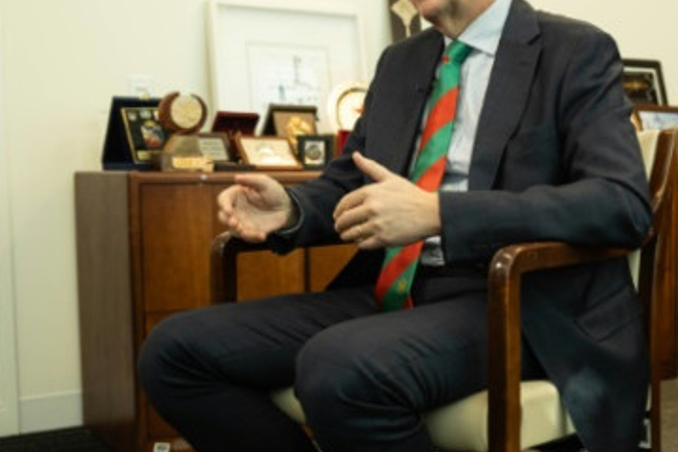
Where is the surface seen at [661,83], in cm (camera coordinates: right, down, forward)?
(136, -60, 431)

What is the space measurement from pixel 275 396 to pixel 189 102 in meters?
1.56

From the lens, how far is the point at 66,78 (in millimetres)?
3185

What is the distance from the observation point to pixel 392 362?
1374 millimetres

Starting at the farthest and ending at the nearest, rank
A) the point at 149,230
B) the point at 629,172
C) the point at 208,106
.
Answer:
the point at 208,106, the point at 149,230, the point at 629,172

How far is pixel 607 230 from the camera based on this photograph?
1.47 meters

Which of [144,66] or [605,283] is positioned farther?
[144,66]

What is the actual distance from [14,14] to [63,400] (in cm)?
113

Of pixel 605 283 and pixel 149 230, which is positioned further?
pixel 149 230

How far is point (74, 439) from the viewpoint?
310 centimetres

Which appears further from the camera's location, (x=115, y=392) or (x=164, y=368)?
(x=115, y=392)

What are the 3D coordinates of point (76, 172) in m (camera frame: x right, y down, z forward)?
(-0.77, -0.15, 3.19)

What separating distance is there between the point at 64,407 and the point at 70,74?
0.99 metres

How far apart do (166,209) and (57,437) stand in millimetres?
820

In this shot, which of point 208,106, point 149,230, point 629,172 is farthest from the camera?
point 208,106

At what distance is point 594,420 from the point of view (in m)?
1.51

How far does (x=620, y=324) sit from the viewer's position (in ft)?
5.14

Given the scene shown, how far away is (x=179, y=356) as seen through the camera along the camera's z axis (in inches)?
63.1

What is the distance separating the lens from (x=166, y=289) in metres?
2.84

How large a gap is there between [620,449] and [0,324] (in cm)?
212

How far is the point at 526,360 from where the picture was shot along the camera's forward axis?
1545 millimetres

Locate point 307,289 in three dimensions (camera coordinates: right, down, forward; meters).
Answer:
(-0.09, 0.18, 3.03)

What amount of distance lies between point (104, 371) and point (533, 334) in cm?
182
